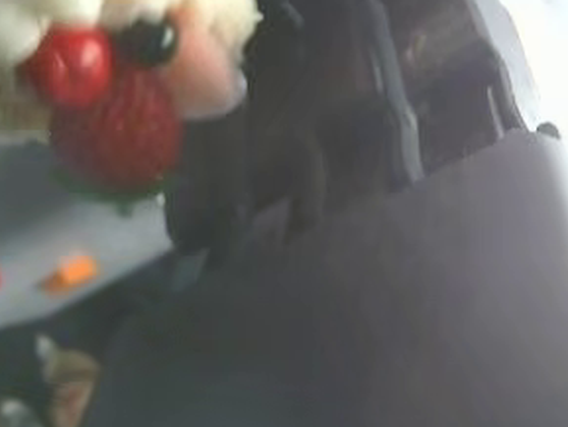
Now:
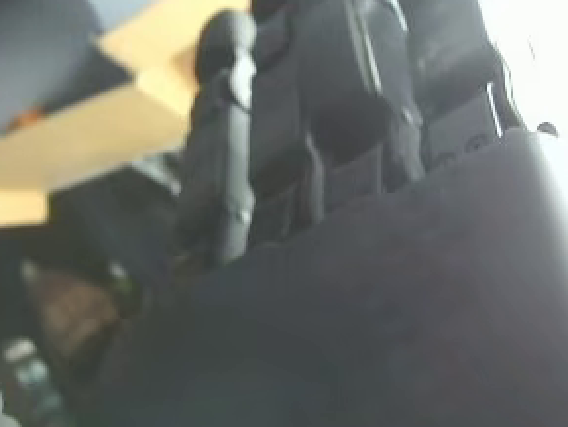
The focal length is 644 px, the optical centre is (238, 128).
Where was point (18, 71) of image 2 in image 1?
[80, 240]
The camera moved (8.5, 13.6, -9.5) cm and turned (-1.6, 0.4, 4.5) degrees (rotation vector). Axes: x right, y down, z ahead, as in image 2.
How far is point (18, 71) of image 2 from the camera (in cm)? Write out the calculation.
Same point in image 1: (80, 240)
Lens distortion: small
Corrected for the turn = (80, 240) rotated by (1.6, -0.4, -4.5) degrees = (85, 234)
Disparity in y = 234 − 71 = 163 px
Pixels from centre = 234 − 128 = 106 px
Depth = (focal length × move down − pixels from centre × move ahead) ÷ disparity = (644 × 13.6 − 106 × (-9.5)) ÷ 163 = (8758.4 − (-1007)) ÷ 163 = 9765.4 ÷ 163 = 59.9 cm
